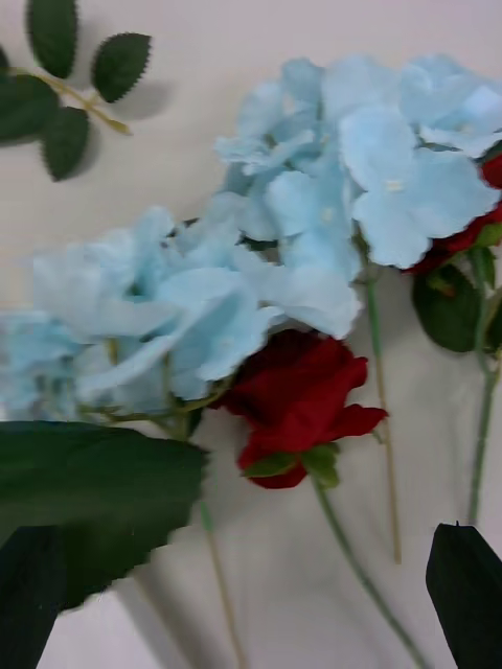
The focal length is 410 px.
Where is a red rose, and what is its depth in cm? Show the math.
Pixel: (295, 391)
Opposite edges: (276, 335), (314, 445)
Span in the image = sqrt((314 - 276)^2 + (445 - 335)^2) = 116 px
Physical span ≈ 6.1 cm
Distance = focal length * physical span / span in the image = 410 * 6.1 / 116 = 21.6 cm
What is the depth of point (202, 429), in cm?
24.8
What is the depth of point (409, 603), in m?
0.259
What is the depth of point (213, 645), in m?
0.237
